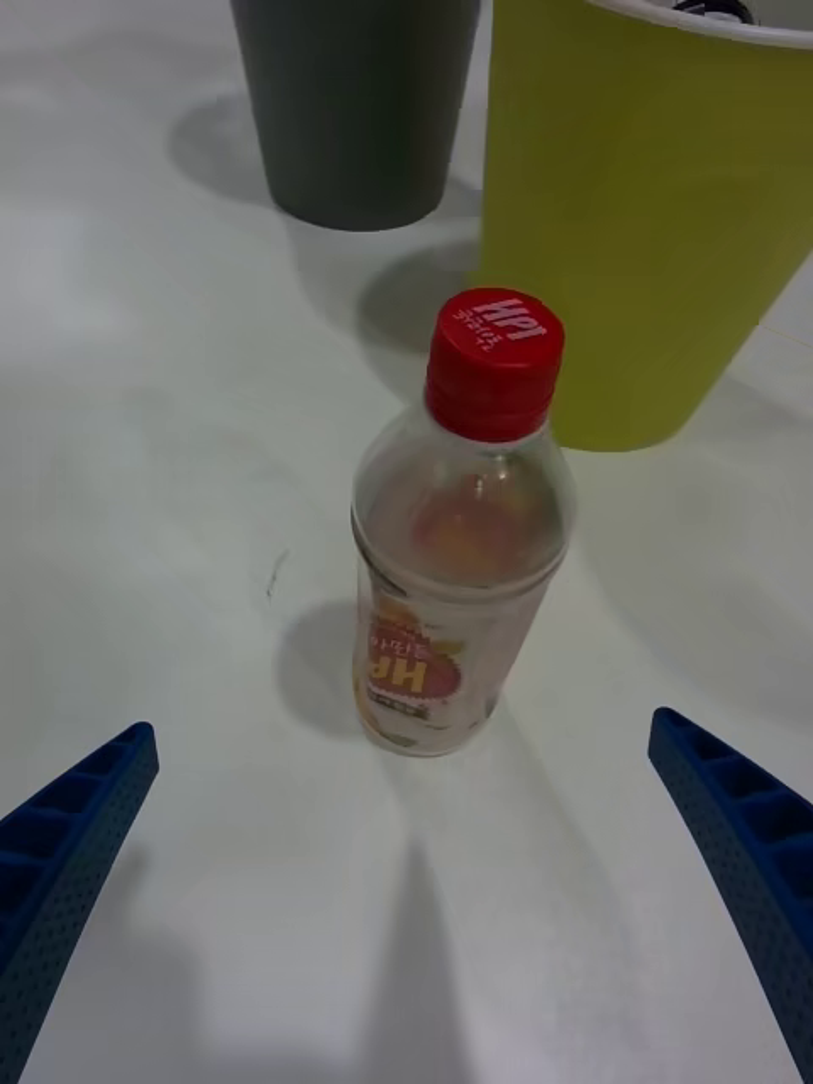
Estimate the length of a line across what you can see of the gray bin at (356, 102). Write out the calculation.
Real size ≈ 15.8 cm
Edge pixels: (254, 116), (458, 116)
Apparent size = 458 - 254 = 204 px
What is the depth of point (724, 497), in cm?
40.2
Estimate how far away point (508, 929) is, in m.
0.264
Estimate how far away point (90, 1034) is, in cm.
23.4
